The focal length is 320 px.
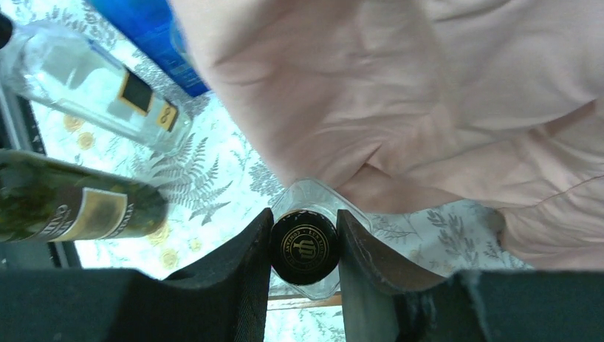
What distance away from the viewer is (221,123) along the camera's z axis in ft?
1.45

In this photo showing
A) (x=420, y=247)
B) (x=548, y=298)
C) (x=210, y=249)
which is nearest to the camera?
(x=548, y=298)

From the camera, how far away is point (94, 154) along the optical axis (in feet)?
1.50

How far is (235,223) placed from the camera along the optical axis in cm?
41.4

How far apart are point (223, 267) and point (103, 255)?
44.2 centimetres

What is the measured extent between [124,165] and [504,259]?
0.51 m

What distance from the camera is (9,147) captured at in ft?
1.55

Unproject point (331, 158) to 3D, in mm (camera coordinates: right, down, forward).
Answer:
(22, -10, 246)

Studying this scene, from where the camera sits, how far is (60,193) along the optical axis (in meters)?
0.27

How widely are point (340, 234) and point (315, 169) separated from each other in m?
0.13

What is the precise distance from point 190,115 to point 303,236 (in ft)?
1.29

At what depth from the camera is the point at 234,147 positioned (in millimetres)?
434

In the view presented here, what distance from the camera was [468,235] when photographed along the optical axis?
37.7 centimetres

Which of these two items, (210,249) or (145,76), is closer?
(210,249)

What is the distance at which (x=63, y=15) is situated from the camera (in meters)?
0.51

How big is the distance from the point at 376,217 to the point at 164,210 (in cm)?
27.9

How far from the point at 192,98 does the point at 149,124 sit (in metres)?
0.11

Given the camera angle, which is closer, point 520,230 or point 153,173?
point 520,230

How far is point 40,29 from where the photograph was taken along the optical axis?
0.24 metres

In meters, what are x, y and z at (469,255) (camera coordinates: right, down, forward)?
(0.200, 0.101, 0.372)

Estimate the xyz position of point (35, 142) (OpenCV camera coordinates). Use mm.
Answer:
(-396, -43, 477)

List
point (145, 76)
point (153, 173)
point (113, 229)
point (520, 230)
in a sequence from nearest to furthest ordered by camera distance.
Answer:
point (520, 230) → point (113, 229) → point (153, 173) → point (145, 76)

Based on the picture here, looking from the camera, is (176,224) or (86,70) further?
(176,224)
